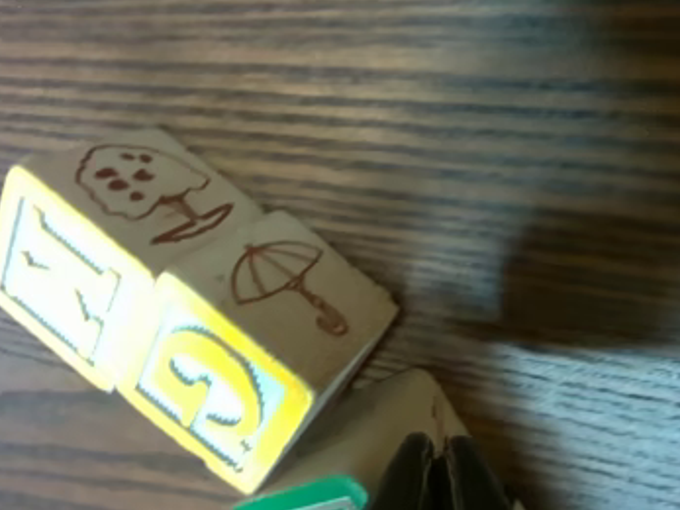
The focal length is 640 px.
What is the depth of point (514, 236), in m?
0.10
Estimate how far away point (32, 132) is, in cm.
13.5
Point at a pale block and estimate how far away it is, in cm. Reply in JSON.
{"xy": [116, 203], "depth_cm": 10.0}
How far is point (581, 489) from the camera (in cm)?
11.6
